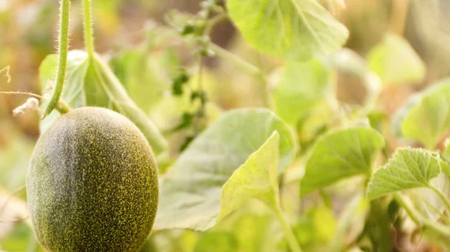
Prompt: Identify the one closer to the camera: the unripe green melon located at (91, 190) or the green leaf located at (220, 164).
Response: unripe green melon

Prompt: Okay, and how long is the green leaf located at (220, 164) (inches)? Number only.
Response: 5.5

